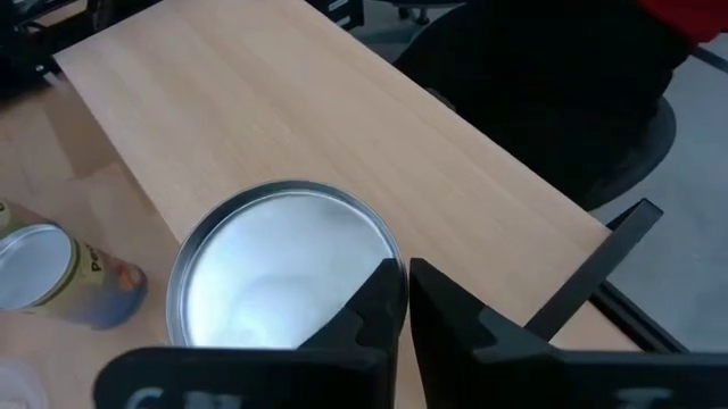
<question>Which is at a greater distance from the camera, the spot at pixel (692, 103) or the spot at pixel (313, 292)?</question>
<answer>the spot at pixel (692, 103)</answer>
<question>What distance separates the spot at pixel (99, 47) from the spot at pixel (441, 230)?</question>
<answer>33 cm</answer>
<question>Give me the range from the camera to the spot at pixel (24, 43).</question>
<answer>49 cm</answer>
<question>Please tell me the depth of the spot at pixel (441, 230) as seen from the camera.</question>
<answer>22 cm</answer>
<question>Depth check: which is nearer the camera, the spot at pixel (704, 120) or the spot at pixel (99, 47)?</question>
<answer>the spot at pixel (99, 47)</answer>
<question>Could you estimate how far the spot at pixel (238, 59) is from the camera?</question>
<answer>30 cm</answer>
